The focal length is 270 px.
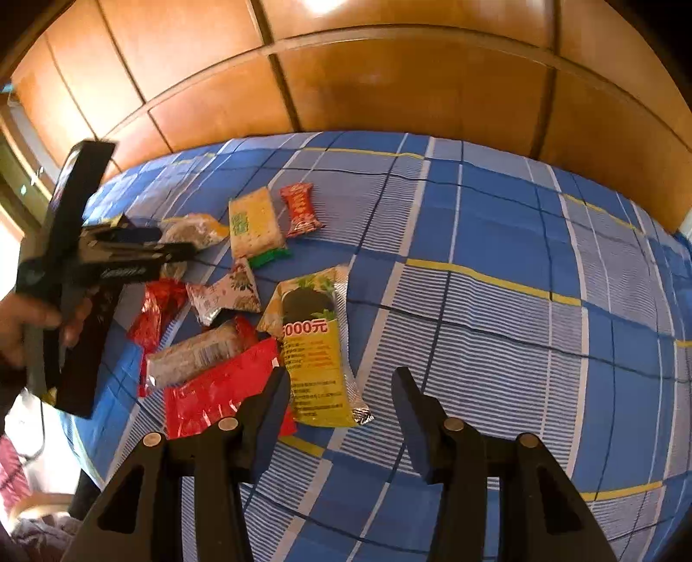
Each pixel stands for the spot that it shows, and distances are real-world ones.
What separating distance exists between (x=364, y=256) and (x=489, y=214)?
0.429 ft

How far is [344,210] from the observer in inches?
9.68

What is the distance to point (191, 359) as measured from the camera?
170mm

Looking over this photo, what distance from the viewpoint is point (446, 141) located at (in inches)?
11.18

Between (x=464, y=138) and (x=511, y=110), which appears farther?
(x=464, y=138)

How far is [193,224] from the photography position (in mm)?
237

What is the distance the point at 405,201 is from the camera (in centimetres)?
23.9

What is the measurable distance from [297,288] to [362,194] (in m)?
0.13

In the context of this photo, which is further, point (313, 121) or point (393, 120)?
point (313, 121)

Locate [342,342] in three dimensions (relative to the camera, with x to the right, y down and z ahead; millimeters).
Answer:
(2, 26, 169)

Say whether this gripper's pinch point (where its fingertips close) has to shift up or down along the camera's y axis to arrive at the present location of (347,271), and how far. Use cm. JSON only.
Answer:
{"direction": "up", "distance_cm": 5.9}

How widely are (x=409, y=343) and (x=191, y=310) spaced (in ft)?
0.63

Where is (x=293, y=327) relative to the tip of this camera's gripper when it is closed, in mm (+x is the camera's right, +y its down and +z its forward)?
(-30, -20, 34)

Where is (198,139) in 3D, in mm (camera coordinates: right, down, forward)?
(-314, -359, 445)

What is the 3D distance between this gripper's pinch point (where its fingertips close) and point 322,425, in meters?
0.04

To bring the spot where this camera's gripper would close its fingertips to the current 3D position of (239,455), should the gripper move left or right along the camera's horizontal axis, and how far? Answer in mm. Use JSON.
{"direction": "left", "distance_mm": 31}

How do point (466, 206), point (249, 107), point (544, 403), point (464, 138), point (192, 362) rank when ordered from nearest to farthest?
1. point (544, 403)
2. point (192, 362)
3. point (466, 206)
4. point (464, 138)
5. point (249, 107)

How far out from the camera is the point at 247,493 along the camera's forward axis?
13.6 cm

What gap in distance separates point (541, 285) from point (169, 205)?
0.47m

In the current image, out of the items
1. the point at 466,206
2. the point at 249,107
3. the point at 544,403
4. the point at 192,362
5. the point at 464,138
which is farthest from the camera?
the point at 249,107

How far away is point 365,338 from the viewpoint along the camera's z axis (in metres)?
0.18

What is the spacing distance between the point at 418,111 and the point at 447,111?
0.04m

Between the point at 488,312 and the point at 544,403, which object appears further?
the point at 488,312

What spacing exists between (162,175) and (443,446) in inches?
23.59

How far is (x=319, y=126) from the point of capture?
1.205ft

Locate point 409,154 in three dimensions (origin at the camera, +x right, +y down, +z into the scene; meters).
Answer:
(0.083, -0.176, 0.276)

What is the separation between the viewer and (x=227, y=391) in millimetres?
151
